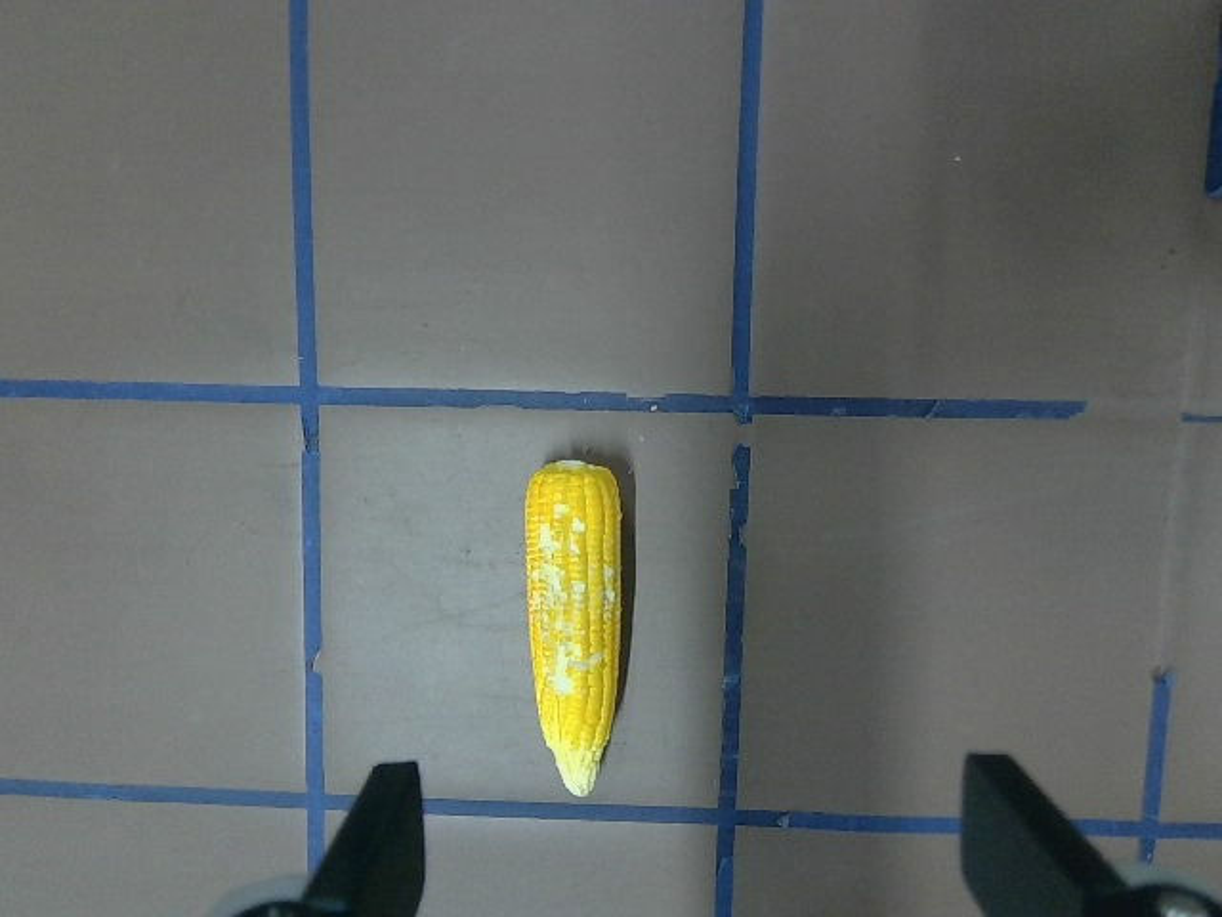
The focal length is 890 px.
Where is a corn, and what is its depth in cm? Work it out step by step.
Position in the image: (569, 495)
Edge pixels: (572, 461), (572, 793)
Size in pixels = 793 - 461 = 332 px
True size ≈ 20.4 cm
Depth = focal length × true size / size in pixels = 890 × 20.4 / 332 = 54.7 cm
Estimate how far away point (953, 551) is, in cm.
54.7
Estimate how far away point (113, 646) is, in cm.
57.3
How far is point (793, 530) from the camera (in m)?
0.55
